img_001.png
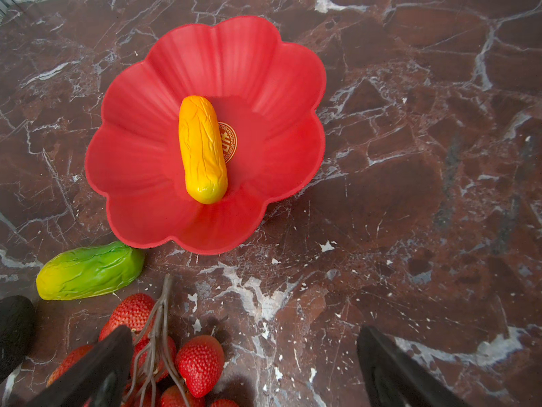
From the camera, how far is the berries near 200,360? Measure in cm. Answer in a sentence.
The scene depth at the berries near 200,360 is 17.5 centimeters.

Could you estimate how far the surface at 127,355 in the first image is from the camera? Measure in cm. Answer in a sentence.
Along the camera's viewing axis, the surface at 127,355 in the first image is 8.3 centimeters out.

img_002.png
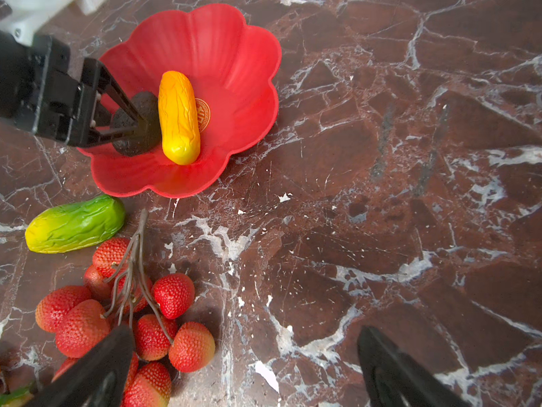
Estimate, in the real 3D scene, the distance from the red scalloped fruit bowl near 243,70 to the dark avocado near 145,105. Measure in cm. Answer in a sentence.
The distance separating the red scalloped fruit bowl near 243,70 and the dark avocado near 145,105 is roughly 12.8 centimeters.

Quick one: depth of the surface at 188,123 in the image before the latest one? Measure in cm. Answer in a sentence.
By my estimate, the surface at 188,123 in the image before the latest one is 22.9 centimeters from the camera.

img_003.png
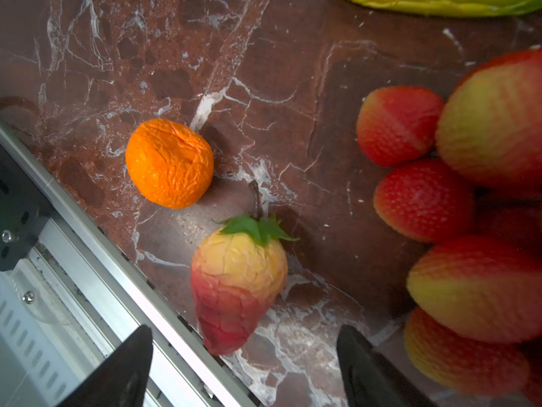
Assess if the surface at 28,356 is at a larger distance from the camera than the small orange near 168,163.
yes

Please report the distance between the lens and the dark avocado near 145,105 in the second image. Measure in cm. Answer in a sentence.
The photo places the dark avocado near 145,105 in the second image at a depth of 25.9 centimeters.

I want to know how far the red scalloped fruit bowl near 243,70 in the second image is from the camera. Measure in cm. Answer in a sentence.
The red scalloped fruit bowl near 243,70 in the second image is at a depth of 29.1 centimeters.

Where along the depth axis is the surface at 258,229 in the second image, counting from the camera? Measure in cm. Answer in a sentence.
From where the picture was taken, the surface at 258,229 in the second image is about 24.7 centimeters away.

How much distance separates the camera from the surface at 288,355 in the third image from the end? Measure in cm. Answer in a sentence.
The depth of the surface at 288,355 in the third image from the end is 20.0 centimeters.

